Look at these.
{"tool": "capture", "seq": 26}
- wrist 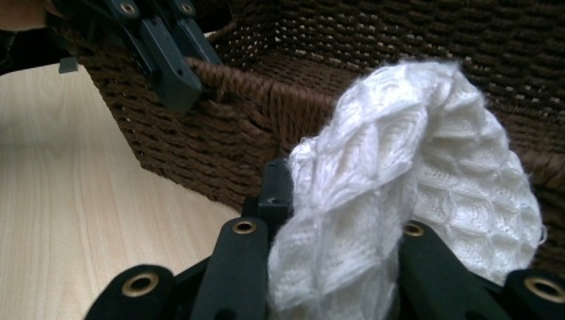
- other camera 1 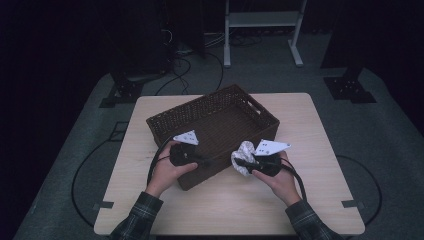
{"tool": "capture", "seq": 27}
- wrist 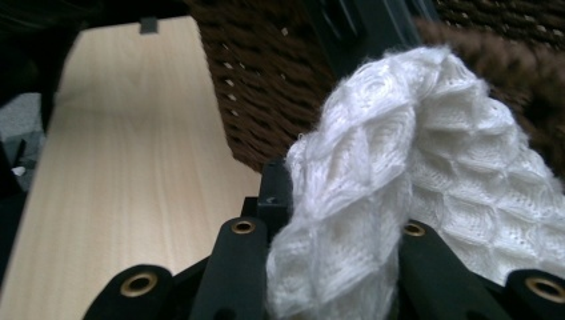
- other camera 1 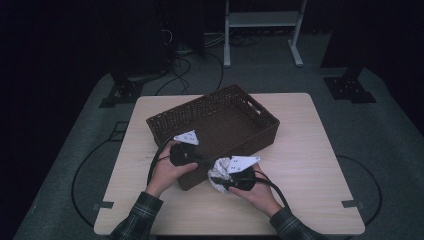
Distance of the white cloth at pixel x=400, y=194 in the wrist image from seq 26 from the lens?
6.6 centimeters
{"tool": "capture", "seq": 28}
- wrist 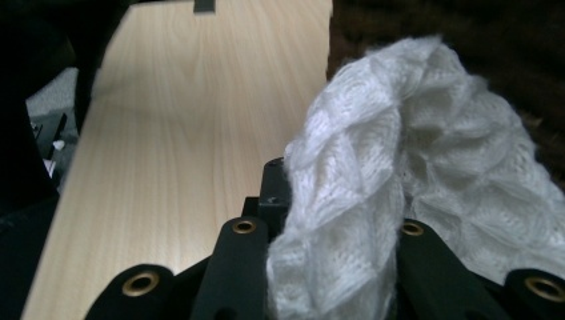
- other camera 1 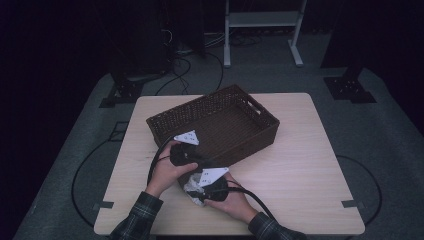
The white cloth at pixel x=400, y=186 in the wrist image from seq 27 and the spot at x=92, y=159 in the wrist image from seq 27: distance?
22.0 centimeters
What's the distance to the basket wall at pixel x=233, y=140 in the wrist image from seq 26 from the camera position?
16.2 centimeters
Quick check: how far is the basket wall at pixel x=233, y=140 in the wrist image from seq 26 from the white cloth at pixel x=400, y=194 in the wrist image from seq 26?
11.2 centimeters
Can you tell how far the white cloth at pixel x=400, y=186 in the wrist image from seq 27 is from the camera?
6.4 centimeters
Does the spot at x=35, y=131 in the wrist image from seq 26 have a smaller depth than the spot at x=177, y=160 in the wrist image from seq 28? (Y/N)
N
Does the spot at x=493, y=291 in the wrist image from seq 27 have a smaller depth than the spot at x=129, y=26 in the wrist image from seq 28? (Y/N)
Y
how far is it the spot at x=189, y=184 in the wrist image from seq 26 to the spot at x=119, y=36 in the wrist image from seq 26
12.5 centimeters
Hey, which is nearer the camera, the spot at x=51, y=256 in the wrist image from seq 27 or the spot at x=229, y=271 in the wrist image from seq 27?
the spot at x=229, y=271 in the wrist image from seq 27
